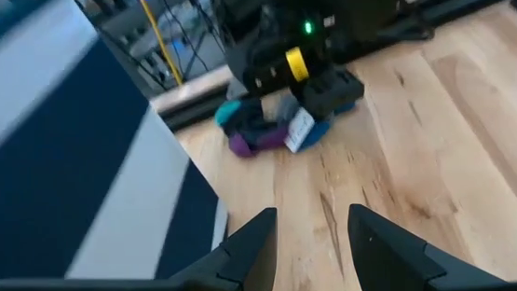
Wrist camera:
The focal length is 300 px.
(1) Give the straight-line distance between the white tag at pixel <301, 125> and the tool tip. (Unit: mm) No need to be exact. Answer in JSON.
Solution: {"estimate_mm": 280}
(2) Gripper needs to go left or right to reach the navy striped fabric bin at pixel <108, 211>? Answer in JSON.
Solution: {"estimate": "left"}
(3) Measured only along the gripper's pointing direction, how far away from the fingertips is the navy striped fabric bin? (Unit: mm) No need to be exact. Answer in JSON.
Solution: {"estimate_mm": 75}
